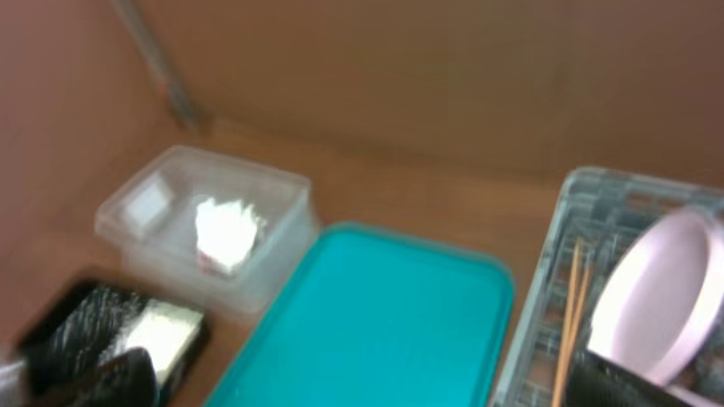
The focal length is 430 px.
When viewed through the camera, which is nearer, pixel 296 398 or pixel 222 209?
pixel 296 398

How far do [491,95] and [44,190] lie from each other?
873mm

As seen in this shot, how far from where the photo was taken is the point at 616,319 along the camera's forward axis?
442mm

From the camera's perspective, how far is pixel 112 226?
0.70m

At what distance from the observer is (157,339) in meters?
0.61

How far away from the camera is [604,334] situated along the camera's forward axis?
43.9 cm

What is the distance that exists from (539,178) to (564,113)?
12.5 centimetres

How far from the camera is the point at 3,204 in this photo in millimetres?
806

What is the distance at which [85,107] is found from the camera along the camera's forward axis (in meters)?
0.89

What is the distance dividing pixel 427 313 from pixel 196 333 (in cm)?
32.5

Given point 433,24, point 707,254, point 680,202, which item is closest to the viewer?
point 707,254

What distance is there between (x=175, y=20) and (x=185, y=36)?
0.03m

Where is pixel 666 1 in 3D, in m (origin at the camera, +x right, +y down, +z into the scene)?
(0.326, -0.216, 0.466)

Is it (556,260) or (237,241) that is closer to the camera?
(556,260)

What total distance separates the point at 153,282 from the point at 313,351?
32.0 centimetres

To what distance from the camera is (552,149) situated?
651 millimetres

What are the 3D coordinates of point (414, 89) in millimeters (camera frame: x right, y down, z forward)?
(84, -181, 693)

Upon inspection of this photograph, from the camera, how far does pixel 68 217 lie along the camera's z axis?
34.79 inches

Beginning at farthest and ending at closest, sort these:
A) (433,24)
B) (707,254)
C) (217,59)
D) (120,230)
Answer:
(217,59) → (120,230) → (433,24) → (707,254)

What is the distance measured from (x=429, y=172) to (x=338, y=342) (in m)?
0.34

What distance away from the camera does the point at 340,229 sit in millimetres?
685

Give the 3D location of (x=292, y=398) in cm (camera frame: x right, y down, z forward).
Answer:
(-8.5, 23.7, 51.6)
